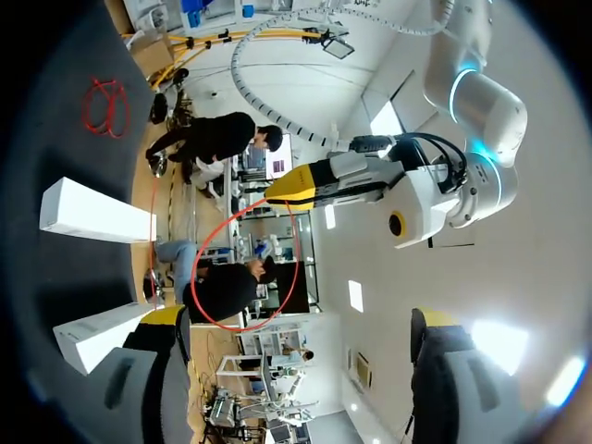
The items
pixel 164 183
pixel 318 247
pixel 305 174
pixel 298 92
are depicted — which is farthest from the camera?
pixel 318 247

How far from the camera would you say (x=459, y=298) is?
1210 millimetres

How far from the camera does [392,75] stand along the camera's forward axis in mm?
1661

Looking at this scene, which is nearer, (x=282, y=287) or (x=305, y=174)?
(x=305, y=174)

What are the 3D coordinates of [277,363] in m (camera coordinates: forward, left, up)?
(3.726, 0.536, -3.206)

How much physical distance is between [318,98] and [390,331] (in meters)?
3.685

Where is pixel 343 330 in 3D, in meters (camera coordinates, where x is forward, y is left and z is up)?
(4.219, -1.048, -2.569)

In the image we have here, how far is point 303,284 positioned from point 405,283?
124.6cm

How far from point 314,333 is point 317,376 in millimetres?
1352

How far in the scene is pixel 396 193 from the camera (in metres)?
0.173

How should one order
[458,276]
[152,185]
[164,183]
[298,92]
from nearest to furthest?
[458,276] < [152,185] < [164,183] < [298,92]

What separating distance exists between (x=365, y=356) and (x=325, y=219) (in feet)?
11.804

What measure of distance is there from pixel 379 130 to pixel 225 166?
2.019 metres

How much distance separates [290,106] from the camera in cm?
273.1

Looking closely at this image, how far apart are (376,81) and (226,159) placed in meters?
2.265

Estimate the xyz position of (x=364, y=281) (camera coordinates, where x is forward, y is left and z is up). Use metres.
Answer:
(3.204, -1.123, -0.978)

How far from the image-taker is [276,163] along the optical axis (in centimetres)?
237.6

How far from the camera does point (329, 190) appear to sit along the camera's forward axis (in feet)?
0.581

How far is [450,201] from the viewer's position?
0.478ft

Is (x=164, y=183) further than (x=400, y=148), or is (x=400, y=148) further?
(x=164, y=183)

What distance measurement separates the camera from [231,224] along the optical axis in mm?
1890

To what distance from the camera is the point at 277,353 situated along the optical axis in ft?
12.775

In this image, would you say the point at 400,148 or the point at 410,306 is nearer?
the point at 400,148
